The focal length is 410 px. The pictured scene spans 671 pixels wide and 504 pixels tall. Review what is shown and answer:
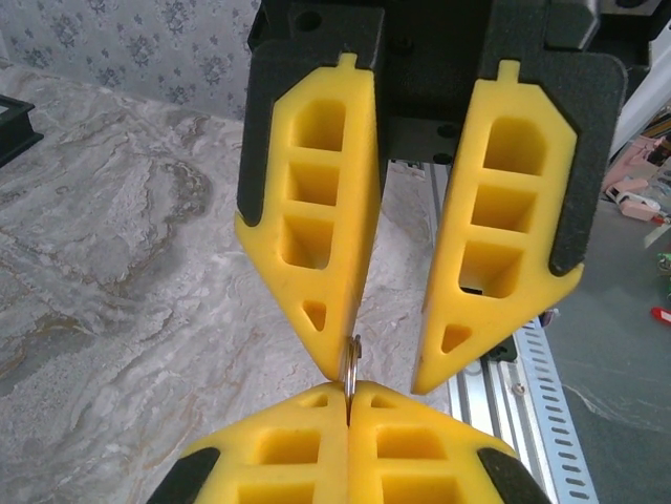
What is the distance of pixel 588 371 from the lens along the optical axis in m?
0.448

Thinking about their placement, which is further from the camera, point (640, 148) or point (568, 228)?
point (640, 148)

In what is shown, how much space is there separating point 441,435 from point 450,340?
0.020m

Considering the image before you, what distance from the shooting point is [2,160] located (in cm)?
45.0

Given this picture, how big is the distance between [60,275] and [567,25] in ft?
1.418

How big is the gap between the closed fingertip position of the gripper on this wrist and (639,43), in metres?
0.111

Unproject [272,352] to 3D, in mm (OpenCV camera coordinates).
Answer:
(-63, 91, 376)

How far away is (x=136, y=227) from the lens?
0.439 meters

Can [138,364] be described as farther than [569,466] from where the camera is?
No

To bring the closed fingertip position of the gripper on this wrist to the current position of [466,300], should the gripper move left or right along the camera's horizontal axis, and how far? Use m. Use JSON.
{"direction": "right", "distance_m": 0.023}

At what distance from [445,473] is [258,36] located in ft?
0.383

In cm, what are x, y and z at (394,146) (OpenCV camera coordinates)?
(1.8, -3.4, 13.3)

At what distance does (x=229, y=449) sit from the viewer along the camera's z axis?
0.208ft

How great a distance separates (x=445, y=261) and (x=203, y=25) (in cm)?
68.1

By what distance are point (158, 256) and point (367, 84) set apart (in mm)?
390

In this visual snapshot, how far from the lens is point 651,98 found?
0.344 metres

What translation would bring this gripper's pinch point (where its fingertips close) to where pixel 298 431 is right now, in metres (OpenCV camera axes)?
(-0.009, -0.004, -0.022)

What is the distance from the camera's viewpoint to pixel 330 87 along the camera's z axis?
0.083 metres

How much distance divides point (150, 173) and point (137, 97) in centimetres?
18.9

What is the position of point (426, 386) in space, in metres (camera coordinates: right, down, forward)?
(0.017, 0.027, 0.082)

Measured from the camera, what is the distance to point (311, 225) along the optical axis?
8.5 cm

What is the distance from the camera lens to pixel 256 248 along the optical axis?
0.085m

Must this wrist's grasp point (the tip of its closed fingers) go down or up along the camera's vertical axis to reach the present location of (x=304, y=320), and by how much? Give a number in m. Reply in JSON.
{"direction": "up", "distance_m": 0.021}

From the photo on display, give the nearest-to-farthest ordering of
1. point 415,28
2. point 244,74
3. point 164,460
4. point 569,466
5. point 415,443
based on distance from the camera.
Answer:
point 415,443
point 415,28
point 164,460
point 569,466
point 244,74

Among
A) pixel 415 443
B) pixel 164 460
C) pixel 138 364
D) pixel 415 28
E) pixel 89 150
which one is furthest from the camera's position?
pixel 89 150

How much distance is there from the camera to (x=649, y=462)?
390mm

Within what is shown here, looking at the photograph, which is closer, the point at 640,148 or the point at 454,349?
the point at 454,349
